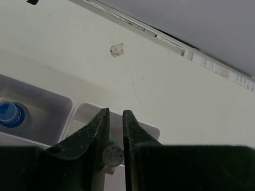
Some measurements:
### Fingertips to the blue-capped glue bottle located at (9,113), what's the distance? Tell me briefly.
93 mm.

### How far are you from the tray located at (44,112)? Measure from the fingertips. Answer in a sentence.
It measures 186 mm.

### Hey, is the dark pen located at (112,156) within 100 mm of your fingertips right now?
yes

